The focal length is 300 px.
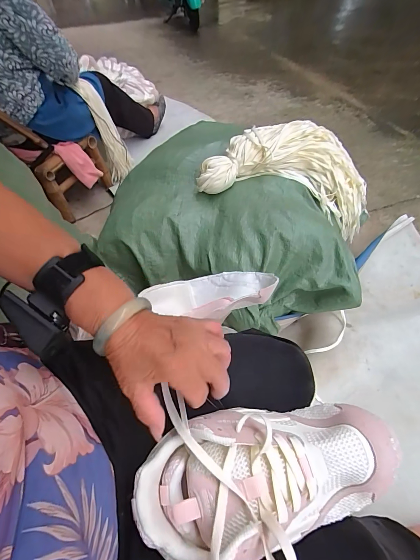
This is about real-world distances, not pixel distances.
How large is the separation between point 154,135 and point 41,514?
1.846 metres

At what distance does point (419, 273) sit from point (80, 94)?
133.8 cm

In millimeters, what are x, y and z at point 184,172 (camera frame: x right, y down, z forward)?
(-71, -299, 824)

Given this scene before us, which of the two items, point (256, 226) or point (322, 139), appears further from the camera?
point (322, 139)

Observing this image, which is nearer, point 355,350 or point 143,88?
point 355,350

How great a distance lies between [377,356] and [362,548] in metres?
0.561

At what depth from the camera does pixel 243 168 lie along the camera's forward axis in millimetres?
770

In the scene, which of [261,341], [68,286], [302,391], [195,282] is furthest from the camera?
[195,282]

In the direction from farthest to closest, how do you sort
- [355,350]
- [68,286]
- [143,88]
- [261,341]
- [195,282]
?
[143,88], [355,350], [195,282], [261,341], [68,286]

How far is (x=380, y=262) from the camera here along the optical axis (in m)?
0.977

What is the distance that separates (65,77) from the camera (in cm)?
96.3

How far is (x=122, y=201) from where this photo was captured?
84.4 cm

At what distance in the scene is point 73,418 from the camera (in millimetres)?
269

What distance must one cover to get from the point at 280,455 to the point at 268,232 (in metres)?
0.470

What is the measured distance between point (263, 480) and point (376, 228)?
1.096 metres

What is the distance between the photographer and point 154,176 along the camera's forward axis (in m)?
0.857

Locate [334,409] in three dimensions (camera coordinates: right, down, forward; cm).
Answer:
(12.9, 13.4, 30.7)

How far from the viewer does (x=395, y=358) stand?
76.7cm

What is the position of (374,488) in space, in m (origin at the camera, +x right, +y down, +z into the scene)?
(0.149, 0.188, 0.267)

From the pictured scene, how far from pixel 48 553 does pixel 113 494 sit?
0.228 feet

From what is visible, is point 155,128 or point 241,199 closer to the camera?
point 241,199

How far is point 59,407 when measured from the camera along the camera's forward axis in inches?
10.50

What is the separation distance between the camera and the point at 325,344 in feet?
2.435
